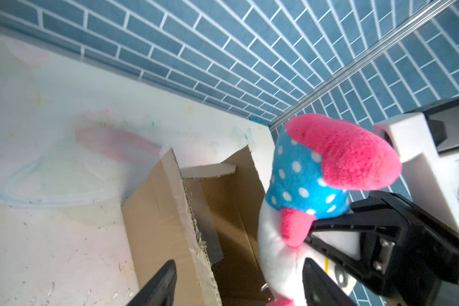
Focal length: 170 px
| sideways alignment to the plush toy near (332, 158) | 0.066 m to the right |
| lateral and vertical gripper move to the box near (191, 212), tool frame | 0.047 m to the left and 0.031 m down |
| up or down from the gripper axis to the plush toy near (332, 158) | up |
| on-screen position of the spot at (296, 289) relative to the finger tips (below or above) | below |
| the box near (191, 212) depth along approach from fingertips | 0.080 m |
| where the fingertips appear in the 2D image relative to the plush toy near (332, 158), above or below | below |
